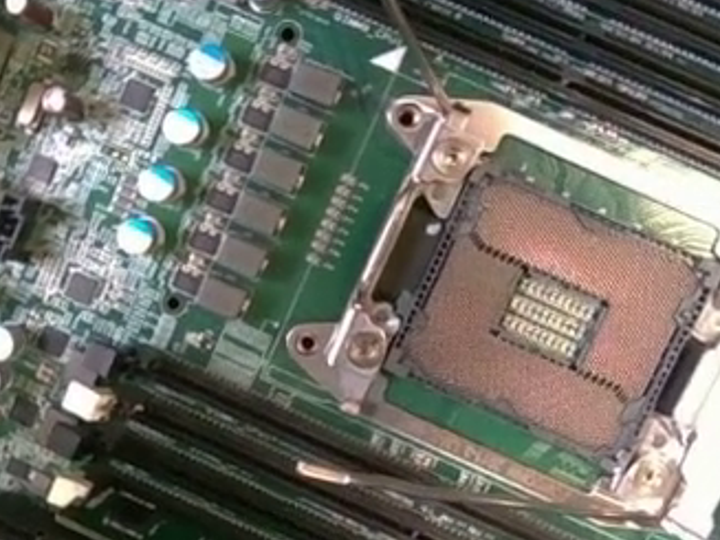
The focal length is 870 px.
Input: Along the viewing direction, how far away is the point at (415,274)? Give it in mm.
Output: ~200 mm
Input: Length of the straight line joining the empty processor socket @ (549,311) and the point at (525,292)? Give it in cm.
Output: ~0.7 cm
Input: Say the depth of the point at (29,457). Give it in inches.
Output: ~8.0 in
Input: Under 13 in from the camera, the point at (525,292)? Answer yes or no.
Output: Yes
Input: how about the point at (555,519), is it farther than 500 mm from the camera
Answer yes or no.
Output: No
